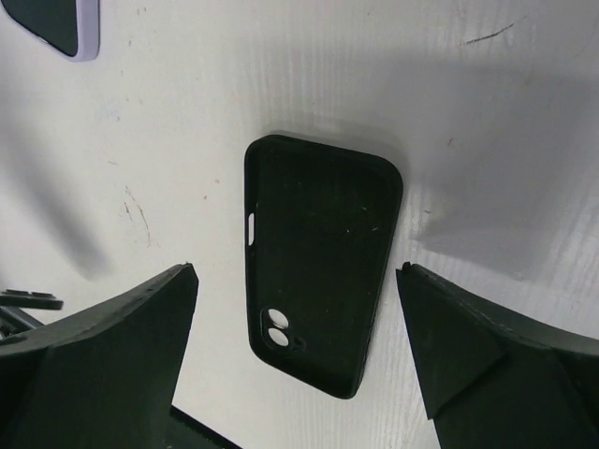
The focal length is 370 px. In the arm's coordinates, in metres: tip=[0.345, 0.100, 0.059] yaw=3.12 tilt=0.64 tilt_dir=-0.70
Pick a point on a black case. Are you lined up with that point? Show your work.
Black case: at (323, 203)
Where the gripper would land, going straight down: (333, 235)
Gap right in the picture ≈ -0.005 m
Gap up in the picture ≈ 0.015 m
Picture right, in the arm's axes = (cos(yaw), sin(yaw)) = (cos(3.12), sin(3.12)) = (-1.000, 0.022)
Picture up, in the arm's axes = (-sin(yaw), cos(yaw)) = (-0.022, -1.000)
Move = gap right × picture right + gap up × picture up = -0.005 × (-1.000, 0.022) + 0.015 × (-0.022, -1.000) = (0.005, -0.015) m
New position = tip + move = (0.345, 0.100) + (0.005, -0.015) = (0.350, 0.085) m
Length of the move = √(0.005² + (-0.015)²) = 0.016 m
Lined up (within 0.02 m)? 0.016 < 0.02, so yes
